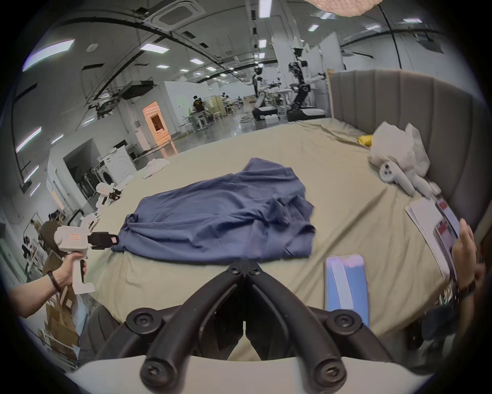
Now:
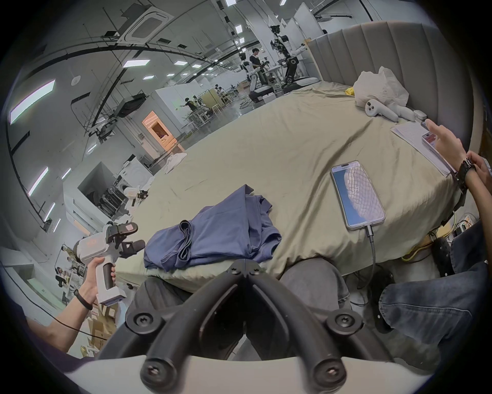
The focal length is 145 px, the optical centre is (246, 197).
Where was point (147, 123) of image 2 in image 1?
[147, 112]
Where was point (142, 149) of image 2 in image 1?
[135, 137]
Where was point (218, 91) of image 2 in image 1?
[224, 99]
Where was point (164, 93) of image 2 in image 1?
[171, 87]
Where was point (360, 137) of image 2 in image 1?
[371, 213]
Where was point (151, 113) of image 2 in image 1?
[154, 103]
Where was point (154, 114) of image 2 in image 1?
[156, 105]
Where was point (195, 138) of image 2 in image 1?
[188, 141]
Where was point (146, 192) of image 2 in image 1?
[119, 193]
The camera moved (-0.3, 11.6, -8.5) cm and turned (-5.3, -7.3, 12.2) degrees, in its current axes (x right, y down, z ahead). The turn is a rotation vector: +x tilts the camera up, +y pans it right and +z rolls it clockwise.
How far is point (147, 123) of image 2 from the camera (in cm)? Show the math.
In image 1: (147, 112)
Lens distortion: too large to triangulate
Depth ≈ 581.3 cm
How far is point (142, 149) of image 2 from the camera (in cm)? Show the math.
In image 1: (135, 137)
Lens distortion: too large to triangulate
Depth ≈ 624.8 cm
